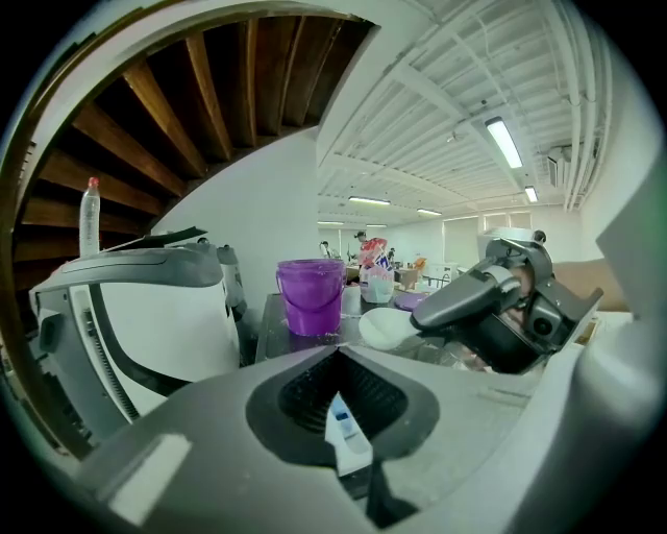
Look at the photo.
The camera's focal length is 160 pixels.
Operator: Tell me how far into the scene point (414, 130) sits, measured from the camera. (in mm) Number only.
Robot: 1468
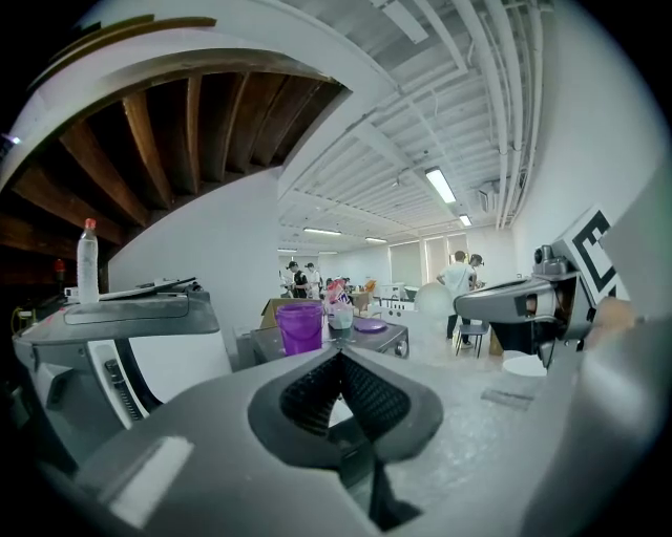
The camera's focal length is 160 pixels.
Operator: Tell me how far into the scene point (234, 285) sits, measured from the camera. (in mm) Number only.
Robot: 1415
